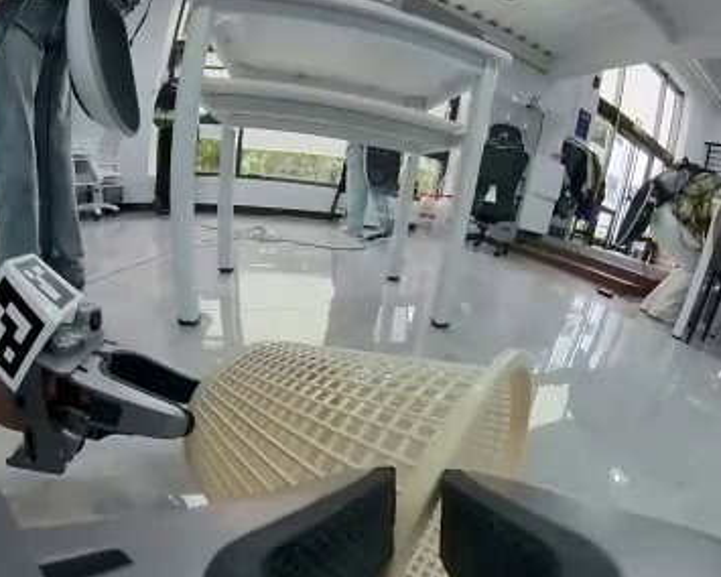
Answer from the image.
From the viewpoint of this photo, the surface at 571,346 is 85.2 centimetres away.
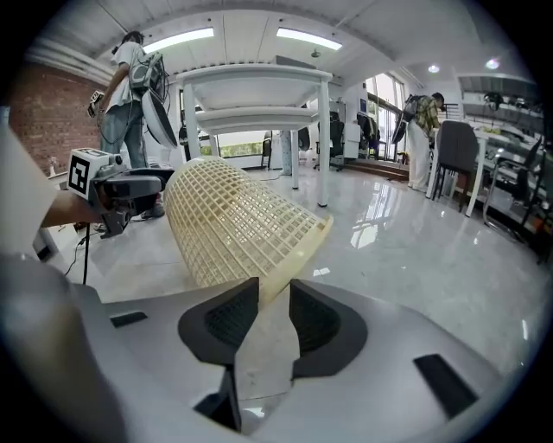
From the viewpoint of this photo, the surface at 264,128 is 84.9 centimetres away.
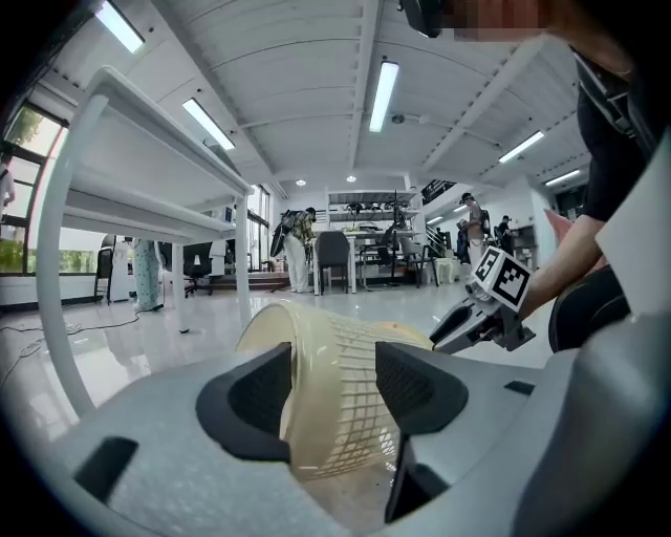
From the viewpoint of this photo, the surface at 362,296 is 189.6 centimetres away.
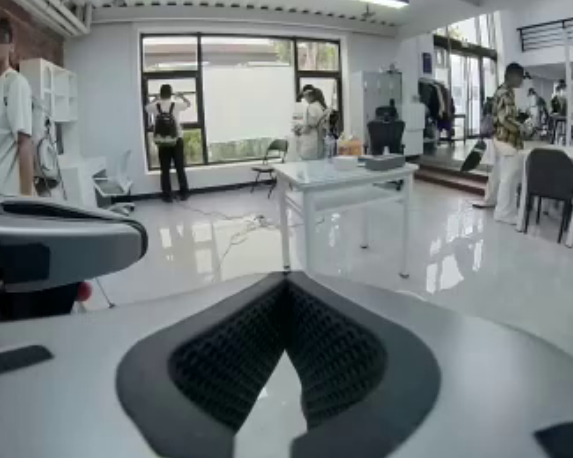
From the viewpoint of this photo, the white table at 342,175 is 145.9 centimetres away.
